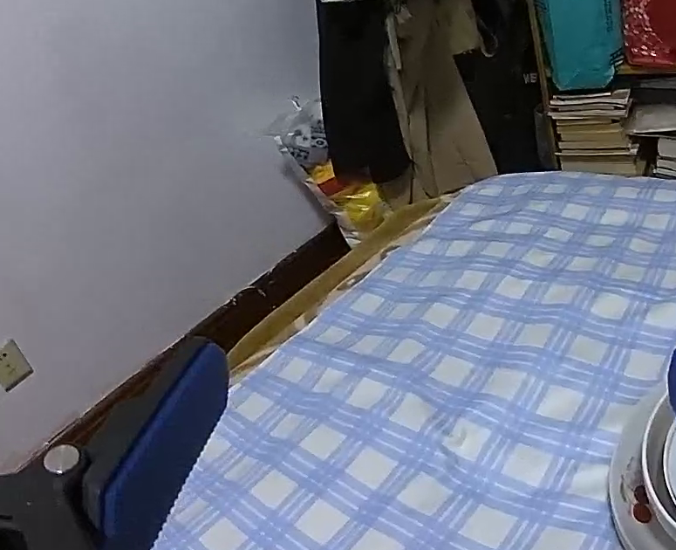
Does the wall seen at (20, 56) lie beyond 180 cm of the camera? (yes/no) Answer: no
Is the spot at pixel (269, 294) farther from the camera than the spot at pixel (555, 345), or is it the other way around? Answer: the spot at pixel (269, 294)
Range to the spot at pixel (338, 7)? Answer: approx. 110.3 cm
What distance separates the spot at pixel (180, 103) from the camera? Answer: approx. 117.8 cm
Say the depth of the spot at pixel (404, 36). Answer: approx. 112.4 cm
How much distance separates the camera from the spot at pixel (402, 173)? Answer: approx. 128.7 cm
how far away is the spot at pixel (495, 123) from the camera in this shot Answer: approx. 125.4 cm
